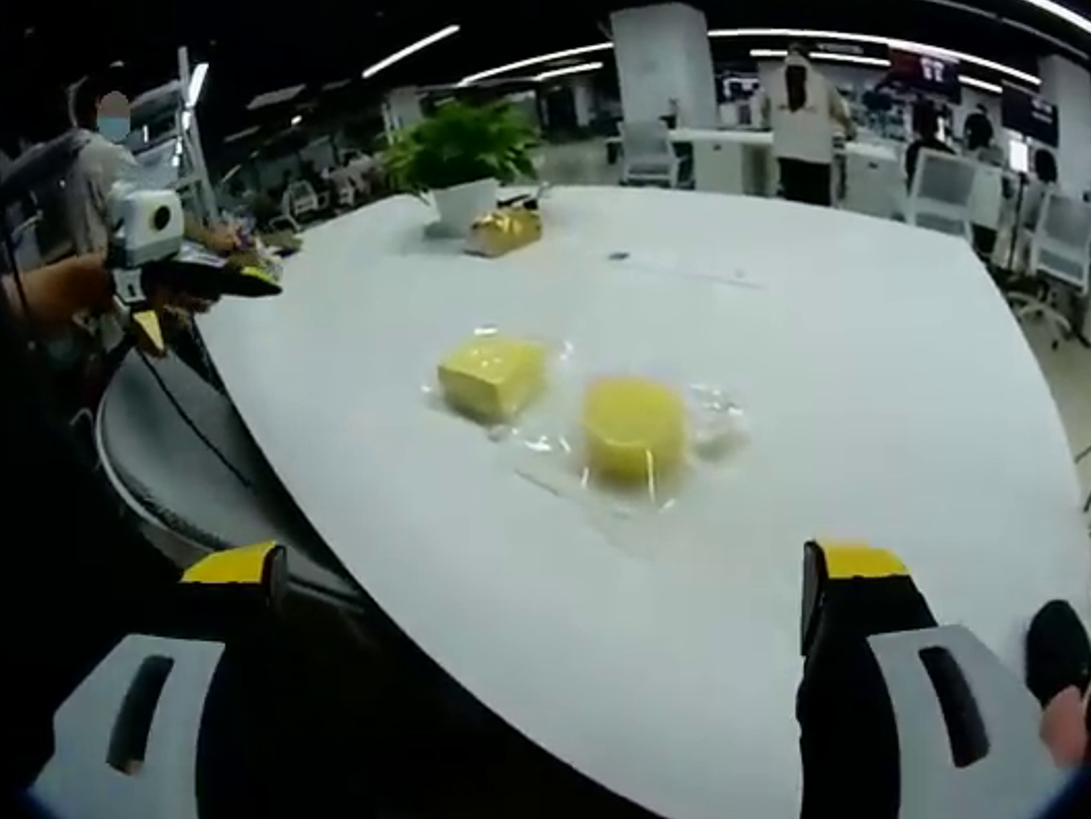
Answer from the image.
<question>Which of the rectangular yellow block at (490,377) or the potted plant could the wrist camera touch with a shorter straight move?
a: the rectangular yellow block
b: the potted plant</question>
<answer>a</answer>
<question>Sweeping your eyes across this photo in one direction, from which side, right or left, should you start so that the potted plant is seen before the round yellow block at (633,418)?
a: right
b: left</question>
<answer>b</answer>
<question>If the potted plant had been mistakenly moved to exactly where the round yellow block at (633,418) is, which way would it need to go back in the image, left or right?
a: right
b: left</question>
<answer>b</answer>
